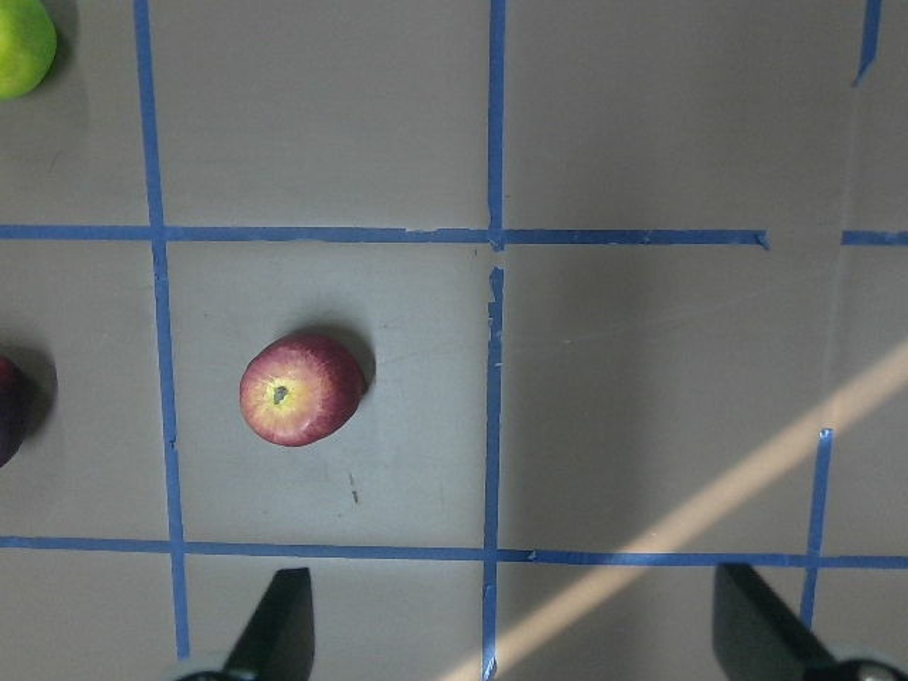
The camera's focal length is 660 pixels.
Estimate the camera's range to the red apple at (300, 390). About 0.422 m.
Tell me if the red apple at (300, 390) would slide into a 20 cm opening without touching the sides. Yep.
